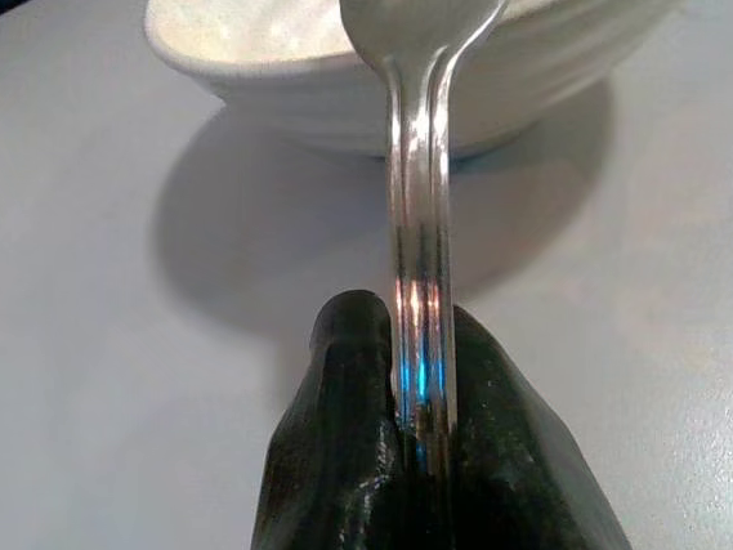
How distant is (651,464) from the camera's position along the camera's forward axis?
0.315 feet

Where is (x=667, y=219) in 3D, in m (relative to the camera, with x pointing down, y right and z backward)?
(-0.013, 0.071, -0.125)

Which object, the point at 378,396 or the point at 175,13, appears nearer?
the point at 378,396

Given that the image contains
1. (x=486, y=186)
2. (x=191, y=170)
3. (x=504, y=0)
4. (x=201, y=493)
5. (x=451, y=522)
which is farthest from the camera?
(x=191, y=170)

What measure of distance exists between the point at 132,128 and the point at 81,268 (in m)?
0.08

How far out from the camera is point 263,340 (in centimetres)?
13.8

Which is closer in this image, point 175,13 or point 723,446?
point 723,446

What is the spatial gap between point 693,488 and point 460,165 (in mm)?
98

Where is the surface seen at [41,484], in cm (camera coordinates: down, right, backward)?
(5.4, -8.3, -13.0)

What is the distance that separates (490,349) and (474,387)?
1.1 cm

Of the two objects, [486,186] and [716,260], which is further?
[486,186]

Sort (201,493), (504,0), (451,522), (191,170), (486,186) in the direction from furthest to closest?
(191,170) > (486,186) > (201,493) > (504,0) > (451,522)

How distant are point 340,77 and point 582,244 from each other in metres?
0.07

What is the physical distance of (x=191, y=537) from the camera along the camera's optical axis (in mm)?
110

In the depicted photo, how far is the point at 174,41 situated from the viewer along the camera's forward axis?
0.15 m

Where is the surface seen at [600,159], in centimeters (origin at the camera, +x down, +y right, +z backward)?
(-3.1, 6.3, -14.2)

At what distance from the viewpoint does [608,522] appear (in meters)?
0.06

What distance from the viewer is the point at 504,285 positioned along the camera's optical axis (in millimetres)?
127

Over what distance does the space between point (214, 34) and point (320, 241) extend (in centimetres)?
7.9

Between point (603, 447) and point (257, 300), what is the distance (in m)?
0.09

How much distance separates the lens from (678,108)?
14.5 centimetres

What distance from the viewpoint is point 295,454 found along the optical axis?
6.1 centimetres

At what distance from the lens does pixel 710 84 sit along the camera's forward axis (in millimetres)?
146
